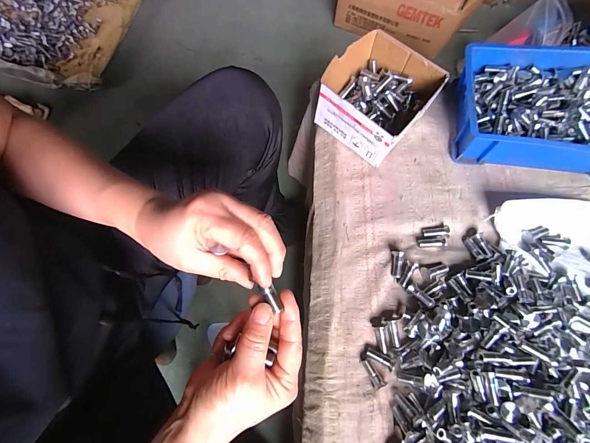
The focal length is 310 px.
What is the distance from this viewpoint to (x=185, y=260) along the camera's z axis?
242 mm

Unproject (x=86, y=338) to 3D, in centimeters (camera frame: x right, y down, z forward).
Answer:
(-20.7, 11.6, 30.9)

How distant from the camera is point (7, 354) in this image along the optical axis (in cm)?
20.0

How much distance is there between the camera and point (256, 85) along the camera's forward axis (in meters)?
0.396

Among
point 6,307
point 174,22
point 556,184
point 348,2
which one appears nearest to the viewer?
point 6,307

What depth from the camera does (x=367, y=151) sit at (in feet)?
1.510

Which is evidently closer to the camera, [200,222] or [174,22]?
[200,222]

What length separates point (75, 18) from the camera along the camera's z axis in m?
0.992

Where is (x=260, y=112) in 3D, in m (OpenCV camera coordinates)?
(-0.044, -0.139, 0.394)

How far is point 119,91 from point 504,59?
0.937 meters

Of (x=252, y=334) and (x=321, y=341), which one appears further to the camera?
(x=321, y=341)

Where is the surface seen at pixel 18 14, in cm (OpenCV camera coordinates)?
(-88.8, -66.5, 99.6)

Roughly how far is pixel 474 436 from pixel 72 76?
116.8 cm

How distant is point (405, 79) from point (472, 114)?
114mm

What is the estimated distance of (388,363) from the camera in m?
0.377

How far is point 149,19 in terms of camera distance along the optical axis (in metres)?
1.012

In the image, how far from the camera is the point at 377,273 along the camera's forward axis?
1.389 ft

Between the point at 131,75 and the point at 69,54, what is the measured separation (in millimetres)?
238

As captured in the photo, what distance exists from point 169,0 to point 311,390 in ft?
4.151

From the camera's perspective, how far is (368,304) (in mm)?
407

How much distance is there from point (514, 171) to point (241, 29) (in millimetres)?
987

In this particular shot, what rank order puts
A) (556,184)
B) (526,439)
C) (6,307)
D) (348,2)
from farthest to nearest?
(348,2) > (556,184) > (526,439) > (6,307)

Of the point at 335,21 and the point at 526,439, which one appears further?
the point at 335,21
